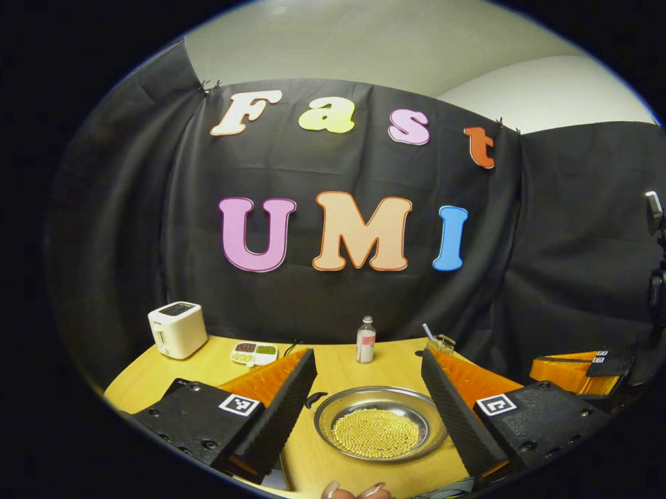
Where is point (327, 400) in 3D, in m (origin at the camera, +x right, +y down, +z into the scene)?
(-0.026, 0.343, 0.350)

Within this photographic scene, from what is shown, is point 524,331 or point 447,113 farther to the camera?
point 447,113

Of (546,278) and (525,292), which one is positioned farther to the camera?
(525,292)

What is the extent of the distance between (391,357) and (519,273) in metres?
0.684

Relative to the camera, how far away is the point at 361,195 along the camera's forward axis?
755mm

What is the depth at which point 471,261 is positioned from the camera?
79.0cm

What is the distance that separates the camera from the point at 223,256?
0.792m

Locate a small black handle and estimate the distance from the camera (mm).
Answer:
(313, 398), 433 mm

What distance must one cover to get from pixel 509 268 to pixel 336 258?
2.543 ft

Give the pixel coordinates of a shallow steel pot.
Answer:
[379,423]

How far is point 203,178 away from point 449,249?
1.047 m

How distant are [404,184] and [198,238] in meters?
0.833

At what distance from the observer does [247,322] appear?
810 millimetres

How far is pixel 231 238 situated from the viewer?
787mm

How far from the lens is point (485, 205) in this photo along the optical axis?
0.748 metres

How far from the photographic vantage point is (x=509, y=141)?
2.297 feet

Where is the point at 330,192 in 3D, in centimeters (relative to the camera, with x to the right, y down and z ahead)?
(-1.3, -22.5, 75.0)

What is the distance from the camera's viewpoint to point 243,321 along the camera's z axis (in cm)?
81.0

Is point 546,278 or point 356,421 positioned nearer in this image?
point 356,421
